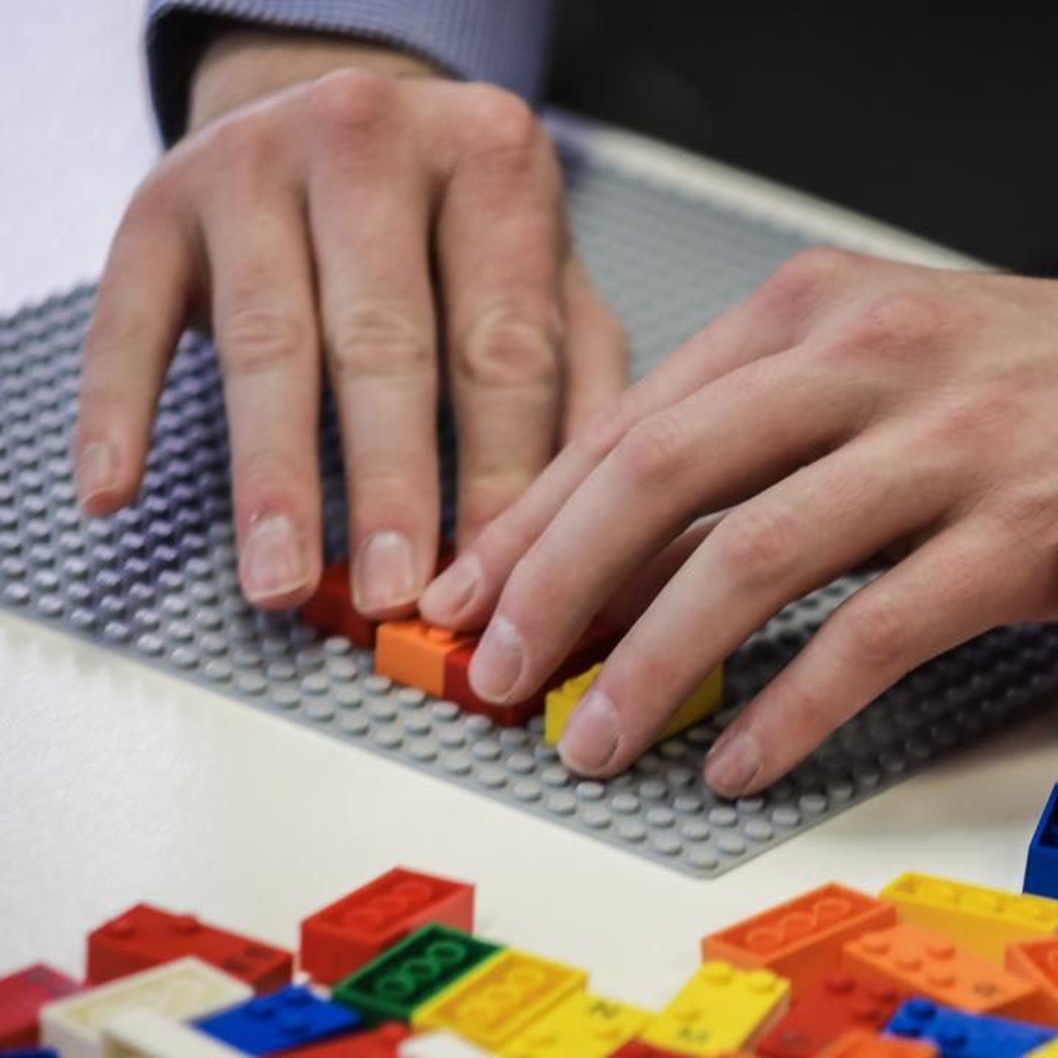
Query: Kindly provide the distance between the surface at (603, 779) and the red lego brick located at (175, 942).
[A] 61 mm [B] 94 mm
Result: B
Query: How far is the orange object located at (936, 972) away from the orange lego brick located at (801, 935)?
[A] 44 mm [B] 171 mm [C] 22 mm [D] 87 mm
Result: C
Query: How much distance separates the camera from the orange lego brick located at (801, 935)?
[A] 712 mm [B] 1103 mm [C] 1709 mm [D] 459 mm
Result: D
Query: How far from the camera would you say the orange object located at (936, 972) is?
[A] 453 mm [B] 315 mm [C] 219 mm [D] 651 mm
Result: A
